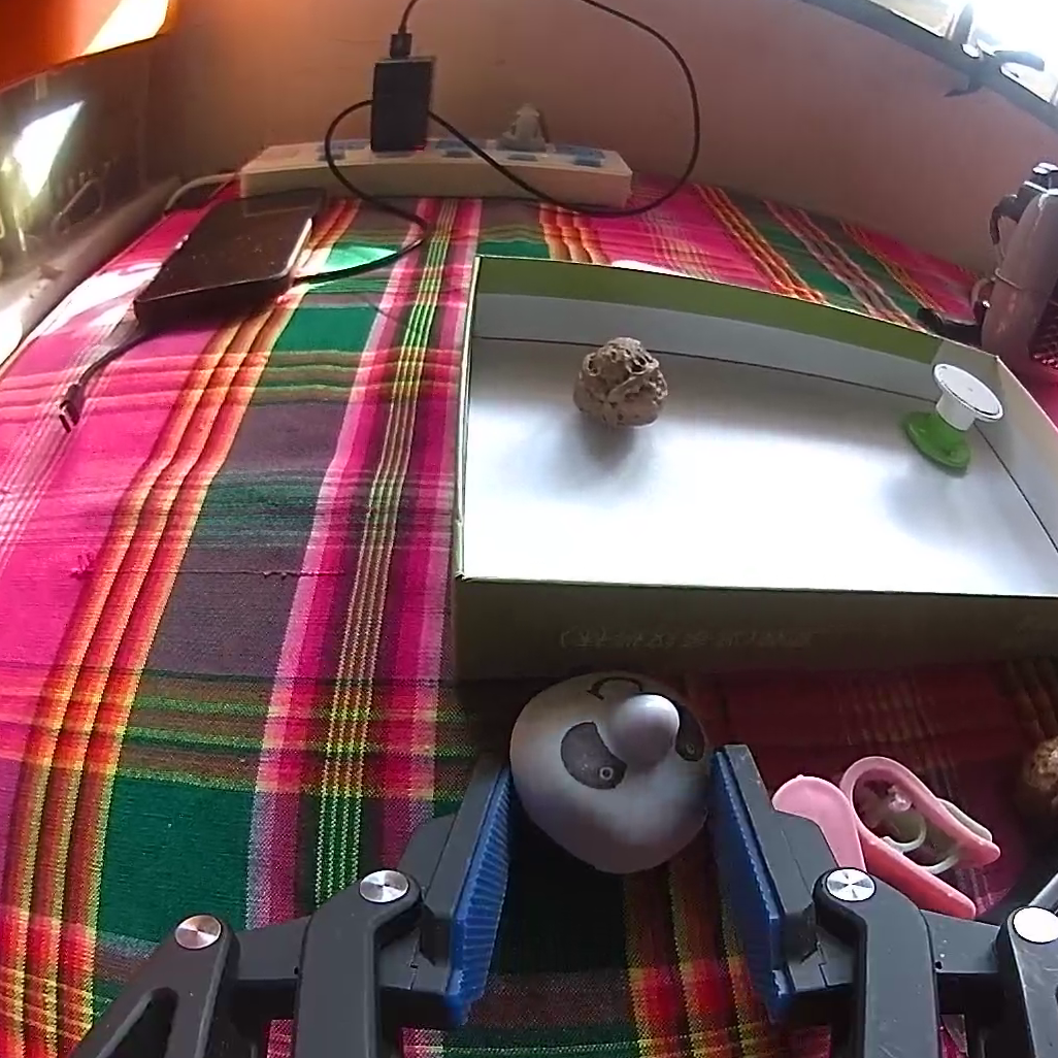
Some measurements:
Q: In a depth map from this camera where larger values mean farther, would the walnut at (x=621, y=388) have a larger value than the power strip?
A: No.
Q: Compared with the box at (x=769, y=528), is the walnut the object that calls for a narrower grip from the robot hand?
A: Yes.
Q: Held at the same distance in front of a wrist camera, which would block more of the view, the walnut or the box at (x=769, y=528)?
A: The box.
